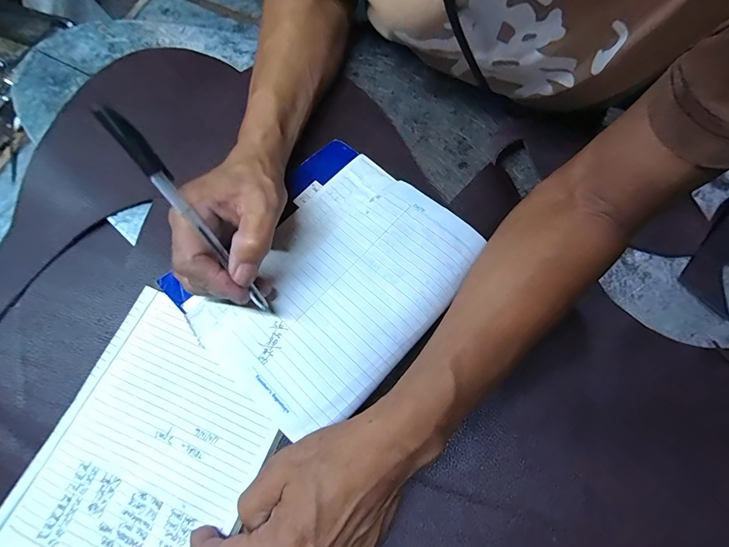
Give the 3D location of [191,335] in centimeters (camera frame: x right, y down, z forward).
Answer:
(-13.7, 4.8, 27.4)

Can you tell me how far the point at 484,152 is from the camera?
34.9 cm

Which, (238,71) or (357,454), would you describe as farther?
(238,71)

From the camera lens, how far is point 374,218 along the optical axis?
0.297m

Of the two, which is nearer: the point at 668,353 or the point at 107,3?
the point at 668,353

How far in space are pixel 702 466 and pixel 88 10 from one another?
4.618 feet

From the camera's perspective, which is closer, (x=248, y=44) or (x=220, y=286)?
(x=220, y=286)

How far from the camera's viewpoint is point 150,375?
0.859ft

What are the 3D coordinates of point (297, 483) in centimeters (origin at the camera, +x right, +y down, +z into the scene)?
(-3.9, 12.1, 20.1)

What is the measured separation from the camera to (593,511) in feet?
0.788

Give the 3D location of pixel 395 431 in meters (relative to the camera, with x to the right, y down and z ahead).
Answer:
(0.018, 0.095, 0.209)

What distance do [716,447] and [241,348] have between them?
0.345 m

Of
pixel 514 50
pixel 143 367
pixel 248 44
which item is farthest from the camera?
pixel 248 44

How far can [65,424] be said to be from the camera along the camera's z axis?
249mm

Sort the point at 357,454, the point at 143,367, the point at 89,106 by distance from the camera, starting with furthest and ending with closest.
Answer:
1. the point at 89,106
2. the point at 143,367
3. the point at 357,454

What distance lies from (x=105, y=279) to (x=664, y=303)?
47.3 centimetres

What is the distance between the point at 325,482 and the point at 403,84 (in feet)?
1.243

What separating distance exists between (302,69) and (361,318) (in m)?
0.228

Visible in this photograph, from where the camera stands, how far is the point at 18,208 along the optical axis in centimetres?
31.9

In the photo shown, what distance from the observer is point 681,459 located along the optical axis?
0.801 feet

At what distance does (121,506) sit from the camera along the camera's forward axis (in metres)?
0.233

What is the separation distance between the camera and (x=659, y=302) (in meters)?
0.293

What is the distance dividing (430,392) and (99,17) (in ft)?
4.180
